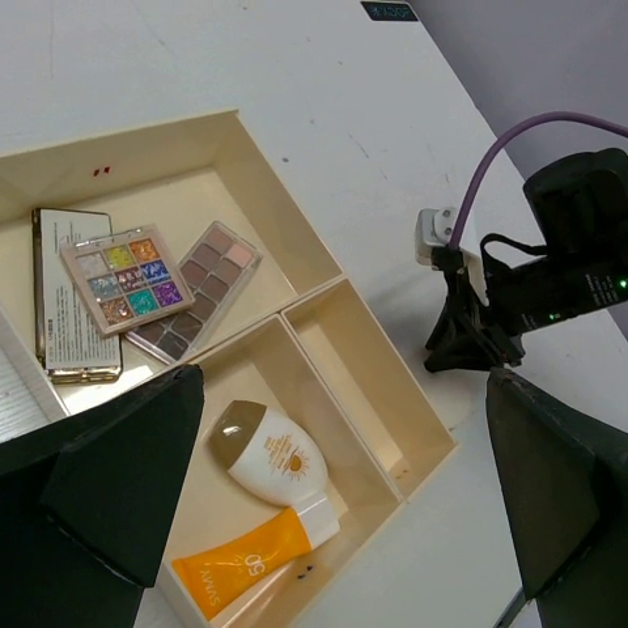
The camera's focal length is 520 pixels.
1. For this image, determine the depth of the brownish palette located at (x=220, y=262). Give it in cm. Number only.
43.2
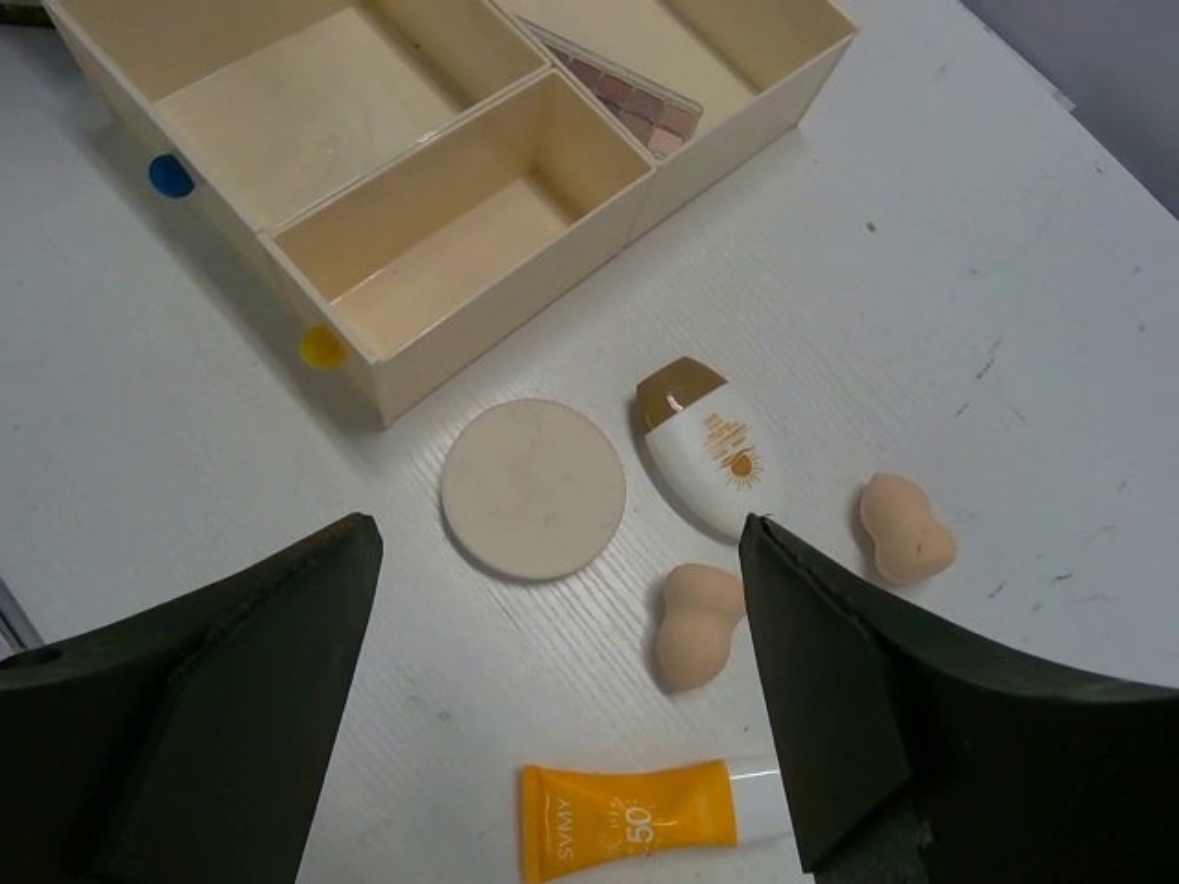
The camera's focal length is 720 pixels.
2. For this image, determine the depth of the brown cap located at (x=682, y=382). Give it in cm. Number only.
36.4
